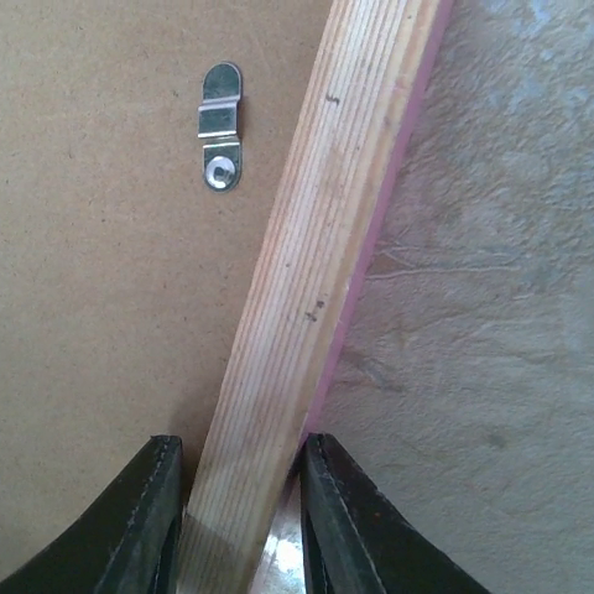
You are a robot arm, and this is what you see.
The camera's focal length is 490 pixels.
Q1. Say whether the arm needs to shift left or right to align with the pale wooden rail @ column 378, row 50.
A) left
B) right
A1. B

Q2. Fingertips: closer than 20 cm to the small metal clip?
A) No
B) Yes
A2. B

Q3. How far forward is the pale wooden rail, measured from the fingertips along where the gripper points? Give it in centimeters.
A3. 2.1 cm

